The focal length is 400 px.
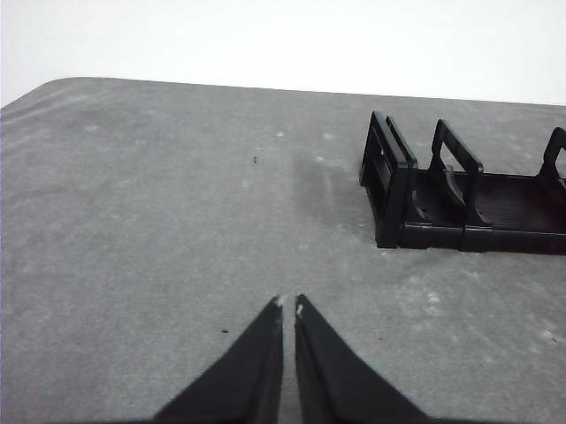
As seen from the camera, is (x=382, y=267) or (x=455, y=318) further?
(x=382, y=267)

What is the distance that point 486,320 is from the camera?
0.919 ft

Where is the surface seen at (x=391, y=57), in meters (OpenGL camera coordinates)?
(0.173, 0.264, -0.688)

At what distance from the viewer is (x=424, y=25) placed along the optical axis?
660 millimetres

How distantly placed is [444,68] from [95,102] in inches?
22.39

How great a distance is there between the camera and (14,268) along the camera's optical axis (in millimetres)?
293

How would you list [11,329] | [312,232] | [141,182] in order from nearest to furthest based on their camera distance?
1. [11,329]
2. [312,232]
3. [141,182]

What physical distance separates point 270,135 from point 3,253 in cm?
32.4

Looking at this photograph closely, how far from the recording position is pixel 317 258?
32.5cm

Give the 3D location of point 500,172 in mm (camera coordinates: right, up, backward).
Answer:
(252, 48, -481)

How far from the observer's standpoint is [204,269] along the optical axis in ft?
1.001

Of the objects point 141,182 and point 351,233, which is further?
point 141,182

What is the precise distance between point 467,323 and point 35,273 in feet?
1.005

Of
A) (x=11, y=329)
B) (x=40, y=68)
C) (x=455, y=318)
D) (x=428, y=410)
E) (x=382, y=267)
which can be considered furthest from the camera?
(x=40, y=68)

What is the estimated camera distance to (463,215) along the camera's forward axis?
353 millimetres

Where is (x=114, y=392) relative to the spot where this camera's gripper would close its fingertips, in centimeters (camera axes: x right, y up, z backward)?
(-9.6, -6.8, -9.5)

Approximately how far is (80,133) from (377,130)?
36.2 cm

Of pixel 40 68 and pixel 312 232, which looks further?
pixel 40 68

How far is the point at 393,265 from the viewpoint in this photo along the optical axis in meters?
0.323

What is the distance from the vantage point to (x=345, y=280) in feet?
0.999

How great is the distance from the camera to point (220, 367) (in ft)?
0.271

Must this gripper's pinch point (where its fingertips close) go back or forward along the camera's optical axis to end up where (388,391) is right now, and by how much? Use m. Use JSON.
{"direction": "back", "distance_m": 0.050}

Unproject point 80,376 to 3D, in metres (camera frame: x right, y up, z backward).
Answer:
(-0.117, -0.092, -0.225)

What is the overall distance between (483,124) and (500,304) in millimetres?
403

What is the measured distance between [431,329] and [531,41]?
62.9 centimetres

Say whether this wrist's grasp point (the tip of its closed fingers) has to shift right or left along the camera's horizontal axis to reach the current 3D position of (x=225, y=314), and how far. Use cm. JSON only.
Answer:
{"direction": "left", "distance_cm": 4.4}

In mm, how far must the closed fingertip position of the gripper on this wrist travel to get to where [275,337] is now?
27
